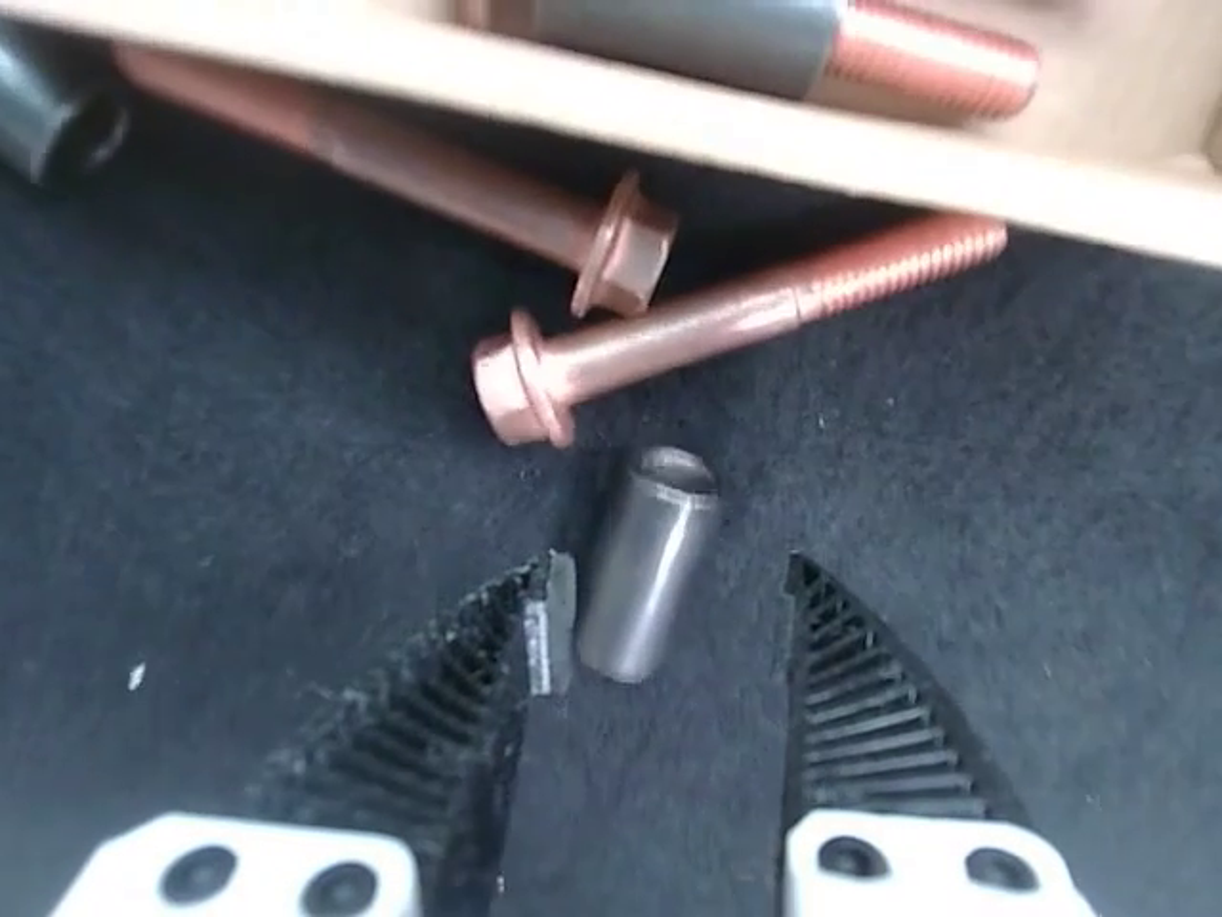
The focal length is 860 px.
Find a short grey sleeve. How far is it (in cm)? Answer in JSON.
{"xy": [648, 562], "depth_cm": 14.4}
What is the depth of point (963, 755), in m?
0.088
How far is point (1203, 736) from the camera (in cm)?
16.1
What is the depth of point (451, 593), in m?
0.155
